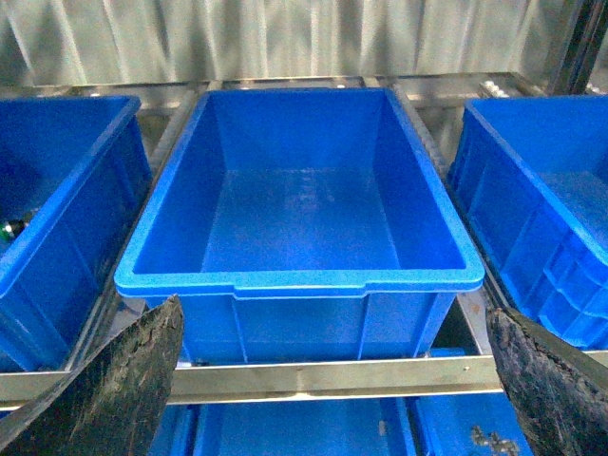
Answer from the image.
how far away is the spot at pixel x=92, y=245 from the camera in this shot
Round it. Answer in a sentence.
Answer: The spot at pixel x=92, y=245 lies at roughly 53 centimetres from the camera.
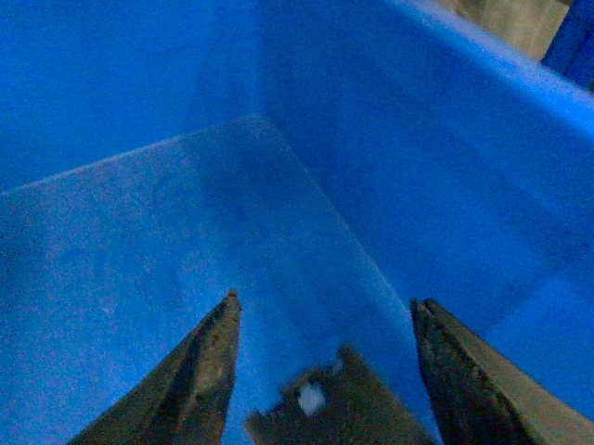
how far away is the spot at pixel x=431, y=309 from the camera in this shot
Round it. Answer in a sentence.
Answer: The spot at pixel x=431, y=309 lies at roughly 9 centimetres from the camera.
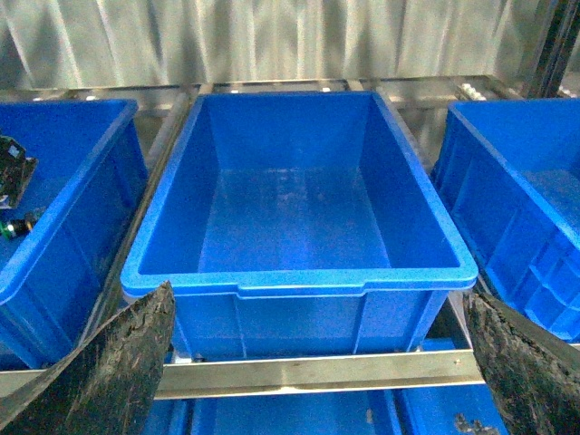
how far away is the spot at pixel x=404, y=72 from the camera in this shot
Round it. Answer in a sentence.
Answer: The spot at pixel x=404, y=72 lies at roughly 123 centimetres from the camera.
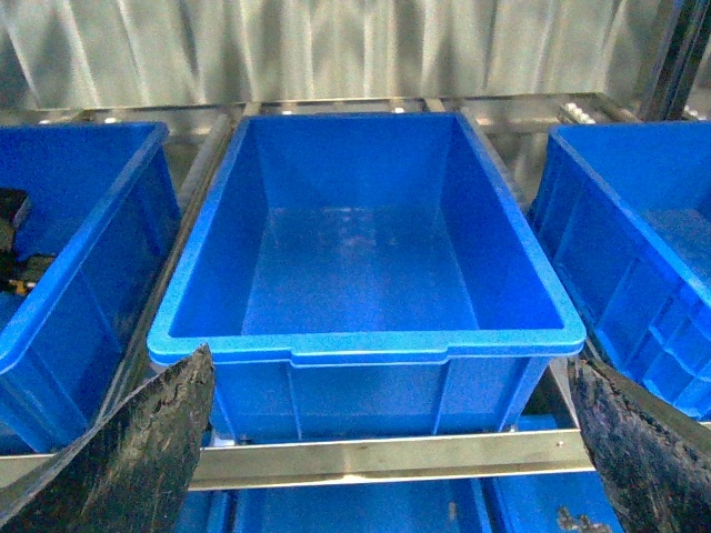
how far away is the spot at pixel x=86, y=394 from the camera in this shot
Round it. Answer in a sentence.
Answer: The spot at pixel x=86, y=394 lies at roughly 46 centimetres from the camera.
